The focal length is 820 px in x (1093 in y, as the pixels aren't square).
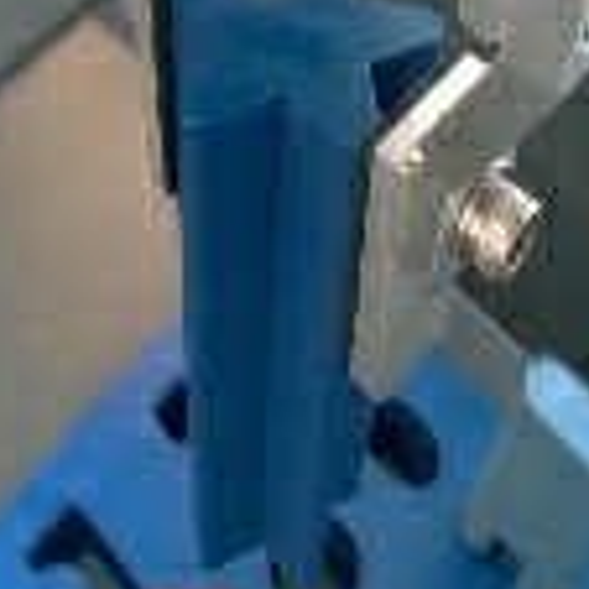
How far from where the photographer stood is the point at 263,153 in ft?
0.393

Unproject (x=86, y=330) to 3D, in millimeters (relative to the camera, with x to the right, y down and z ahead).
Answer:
(-124, 17, 478)

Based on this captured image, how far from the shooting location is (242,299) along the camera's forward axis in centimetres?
13.4

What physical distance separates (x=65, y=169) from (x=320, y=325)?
0.432m

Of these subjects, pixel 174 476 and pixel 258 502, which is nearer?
pixel 258 502

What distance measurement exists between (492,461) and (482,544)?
0.048 metres

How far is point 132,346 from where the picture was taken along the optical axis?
0.476 metres

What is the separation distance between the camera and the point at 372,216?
0.113 m

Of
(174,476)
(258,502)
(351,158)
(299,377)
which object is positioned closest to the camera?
(351,158)

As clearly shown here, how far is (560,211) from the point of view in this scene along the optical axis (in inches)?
17.65

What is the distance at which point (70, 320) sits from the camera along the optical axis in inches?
18.93

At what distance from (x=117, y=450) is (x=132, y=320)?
10.2 centimetres

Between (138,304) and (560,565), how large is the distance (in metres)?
0.266

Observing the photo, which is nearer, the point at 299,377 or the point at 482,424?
the point at 299,377

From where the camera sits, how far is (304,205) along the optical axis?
12.2cm

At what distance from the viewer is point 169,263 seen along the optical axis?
1.648 ft

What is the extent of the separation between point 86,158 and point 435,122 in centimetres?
45.4

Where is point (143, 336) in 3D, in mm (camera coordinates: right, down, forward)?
(-90, 19, 479)

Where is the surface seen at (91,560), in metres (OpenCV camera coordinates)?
(-0.105, 0.103, 0.408)

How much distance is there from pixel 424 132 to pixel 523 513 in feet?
0.850

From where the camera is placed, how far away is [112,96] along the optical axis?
55.6 centimetres

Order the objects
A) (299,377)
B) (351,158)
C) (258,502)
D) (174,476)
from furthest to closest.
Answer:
1. (174,476)
2. (258,502)
3. (299,377)
4. (351,158)

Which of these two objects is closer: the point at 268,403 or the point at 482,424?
the point at 268,403
